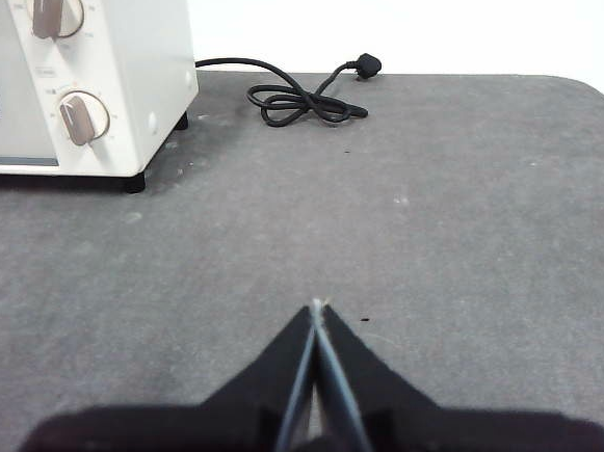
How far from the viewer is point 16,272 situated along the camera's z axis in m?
0.33

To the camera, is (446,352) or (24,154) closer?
(446,352)

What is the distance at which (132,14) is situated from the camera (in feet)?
1.18

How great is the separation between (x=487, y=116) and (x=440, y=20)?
19.7 centimetres

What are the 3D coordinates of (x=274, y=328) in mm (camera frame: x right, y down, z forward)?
(-16, 62, 284)

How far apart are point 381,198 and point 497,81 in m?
0.41

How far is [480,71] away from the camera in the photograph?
2.349ft

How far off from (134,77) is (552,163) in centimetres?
39.9

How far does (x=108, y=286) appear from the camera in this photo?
1.040ft

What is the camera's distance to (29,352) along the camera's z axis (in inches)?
10.62

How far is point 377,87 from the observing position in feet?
2.21

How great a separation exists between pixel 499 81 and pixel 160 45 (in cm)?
50.6

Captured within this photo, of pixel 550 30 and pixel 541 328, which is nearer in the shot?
pixel 541 328

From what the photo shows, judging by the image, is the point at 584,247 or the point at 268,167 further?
the point at 268,167

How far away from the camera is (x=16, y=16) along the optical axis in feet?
1.04

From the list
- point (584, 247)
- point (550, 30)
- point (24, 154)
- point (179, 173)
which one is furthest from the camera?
point (550, 30)

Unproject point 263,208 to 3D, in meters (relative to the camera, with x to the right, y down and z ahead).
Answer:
(-0.033, -0.015, 0.399)

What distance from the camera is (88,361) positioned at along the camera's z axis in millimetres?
265

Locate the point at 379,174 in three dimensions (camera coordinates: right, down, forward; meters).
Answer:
(0.076, -0.050, 0.451)

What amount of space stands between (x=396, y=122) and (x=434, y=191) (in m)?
0.17

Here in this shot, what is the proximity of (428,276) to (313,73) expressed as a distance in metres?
0.50

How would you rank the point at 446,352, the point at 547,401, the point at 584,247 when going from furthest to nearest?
the point at 584,247
the point at 446,352
the point at 547,401

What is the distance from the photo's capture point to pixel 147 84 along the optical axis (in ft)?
1.29
